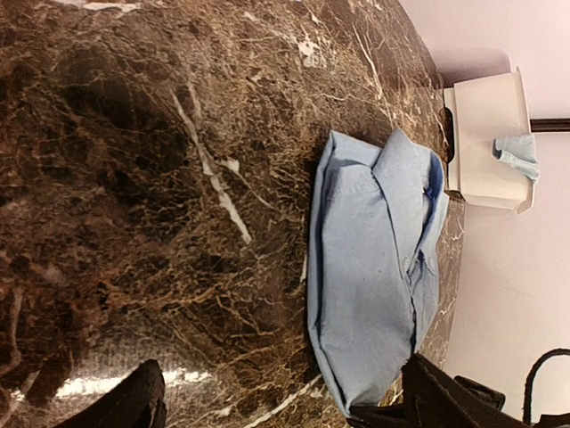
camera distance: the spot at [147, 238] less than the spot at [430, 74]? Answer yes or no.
Yes
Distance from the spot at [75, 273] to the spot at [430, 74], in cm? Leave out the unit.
56.9
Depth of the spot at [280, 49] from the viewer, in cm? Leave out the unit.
17.7
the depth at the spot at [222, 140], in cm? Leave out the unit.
14.8
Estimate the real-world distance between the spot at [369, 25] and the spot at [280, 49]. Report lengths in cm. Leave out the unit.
16.9
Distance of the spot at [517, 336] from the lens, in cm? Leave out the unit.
60.4
